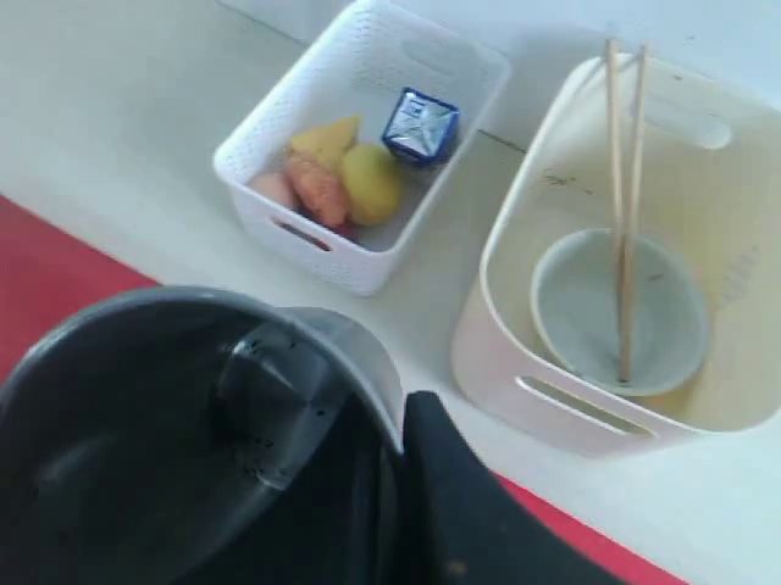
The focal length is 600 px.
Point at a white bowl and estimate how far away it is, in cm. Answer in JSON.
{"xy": [574, 317], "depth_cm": 47.1}
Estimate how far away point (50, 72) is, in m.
0.545
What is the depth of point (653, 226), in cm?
52.8
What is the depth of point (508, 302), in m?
0.481
